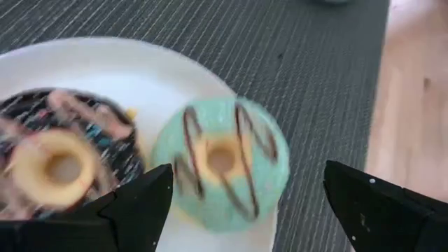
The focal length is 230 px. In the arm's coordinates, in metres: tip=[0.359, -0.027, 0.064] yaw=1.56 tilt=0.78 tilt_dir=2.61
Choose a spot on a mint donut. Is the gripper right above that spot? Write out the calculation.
Mint donut: at (220, 164)
Going straight down, the gripper lands at: (221, 173)
Offset right in the picture ≈ 0.000 m
Offset up in the picture ≈ 0.006 m
Picture right, in the arm's axes = (cos(yaw), sin(yaw)) = (cos(1.56), sin(1.56)) = (0.011, 1.000)
Picture up, in the arm's axes = (-sin(yaw), cos(yaw)) = (-1.000, 0.011)
Move = offset right * picture right + offset up * picture up = 0.000 * (0.011, 1.000) + 0.006 * (-1.000, 0.011) = (-0.006, 0.000) m
New position = tip + move = (0.359, -0.027) + (-0.006, 0.000) = (0.353, -0.027) m
Distance to move = sqrt((-0.006)^2 + 0.000^2) = 0.006 m
Lined up (within 0.02 m)? 0.006 < 0.02, so yes
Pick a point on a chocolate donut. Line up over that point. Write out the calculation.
Chocolate donut: at (63, 161)
Going straight down, the gripper lands at: (221, 173)
Offset right in the picture ≈ -0.082 m
Offset up in the picture ≈ 0.004 m
Picture right, in the arm's axes = (cos(yaw), sin(yaw)) = (cos(1.56), sin(1.56)) = (0.011, 1.000)
Picture up, in the arm's axes = (-sin(yaw), cos(yaw)) = (-1.000, 0.011)
Move = offset right * picture right + offset up * picture up = -0.082 * (0.011, 1.000) + 0.004 * (-1.000, 0.011) = (-0.005, -0.082) m
New position = tip + move = (0.359, -0.027) + (-0.005, -0.082) = (0.354, -0.109) m
Distance to move = sqrt((-0.005)^2 + (-0.082)^2) = 0.082 m
Lined up already (within 0.02 m)? 0.082 >= 0.02, so no
